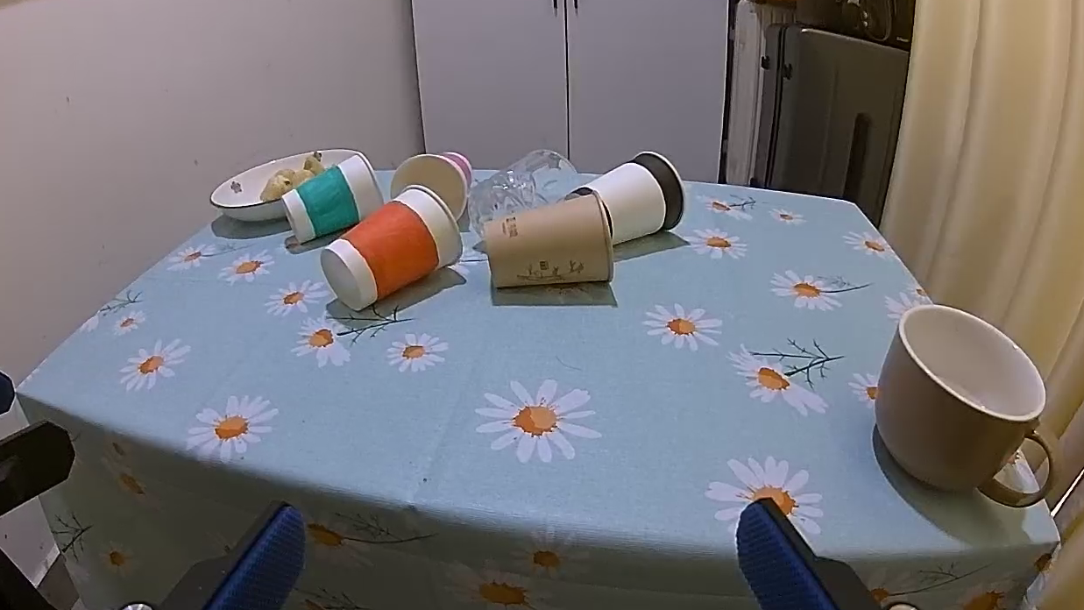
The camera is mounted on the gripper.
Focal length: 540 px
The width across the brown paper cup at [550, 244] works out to 57 millimetres.
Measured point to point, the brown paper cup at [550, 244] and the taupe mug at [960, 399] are 278 millimetres apart.
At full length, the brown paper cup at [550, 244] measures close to 89 millimetres.
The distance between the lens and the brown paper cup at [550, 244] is 372 millimetres.
